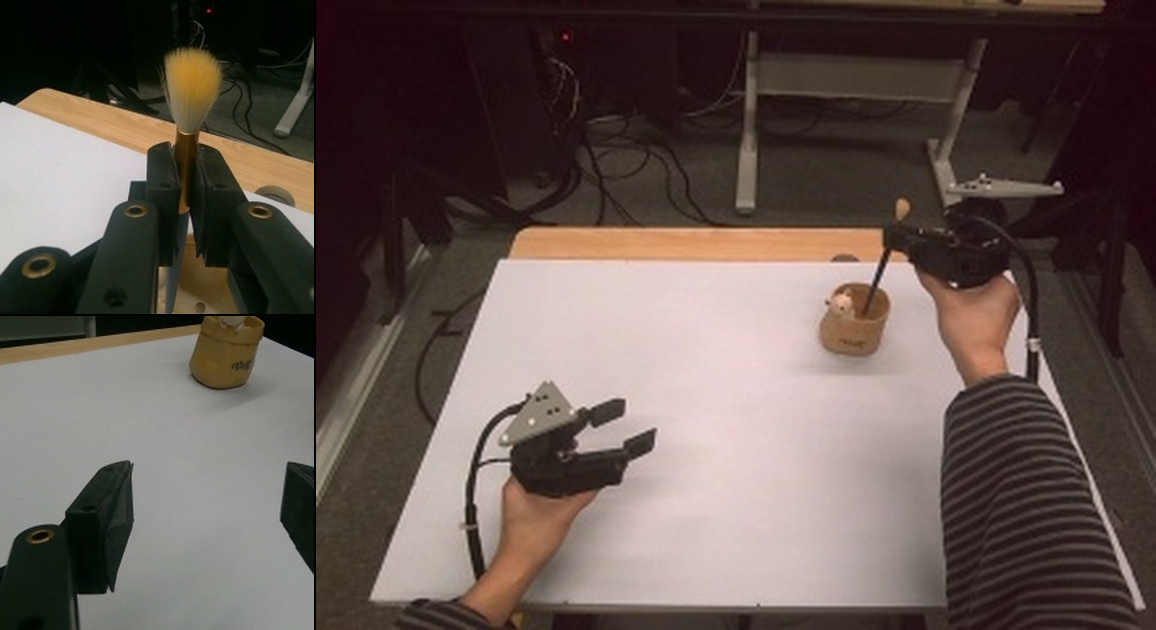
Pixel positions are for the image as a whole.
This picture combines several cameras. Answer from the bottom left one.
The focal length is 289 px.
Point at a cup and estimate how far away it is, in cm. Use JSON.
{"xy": [225, 352], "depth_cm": 34.1}
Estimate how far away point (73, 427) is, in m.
0.27
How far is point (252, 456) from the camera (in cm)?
27.9
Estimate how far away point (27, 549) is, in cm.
6.4
